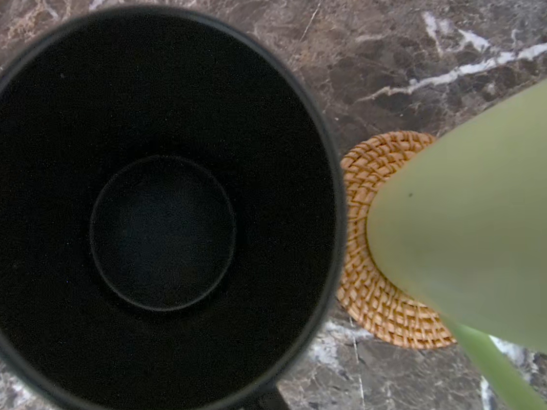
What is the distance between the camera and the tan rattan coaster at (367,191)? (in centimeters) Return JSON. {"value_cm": 19.0}
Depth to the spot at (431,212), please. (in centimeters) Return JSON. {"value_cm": 13.2}
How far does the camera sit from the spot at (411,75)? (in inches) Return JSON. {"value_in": 8.5}
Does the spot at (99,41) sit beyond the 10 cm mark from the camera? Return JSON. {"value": false}
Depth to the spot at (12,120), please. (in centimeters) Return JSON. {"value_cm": 6.1}
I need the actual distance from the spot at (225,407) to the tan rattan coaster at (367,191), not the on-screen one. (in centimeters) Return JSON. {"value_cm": 14.6}
